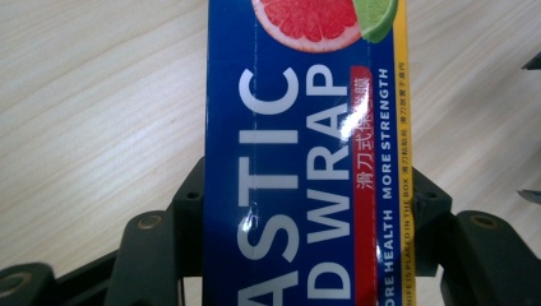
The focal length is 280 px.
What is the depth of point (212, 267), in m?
0.069
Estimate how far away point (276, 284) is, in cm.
6.8
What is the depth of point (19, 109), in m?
0.166
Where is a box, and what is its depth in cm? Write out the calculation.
Position in the image: (309, 244)
Edges: (206, 153), (410, 153)
Span in pixels = 410 - 206 = 204 px
True span: about 5.3 cm
Depth = focal length * true span / span in pixels = 280 * 5.3 / 204 = 7.3 cm
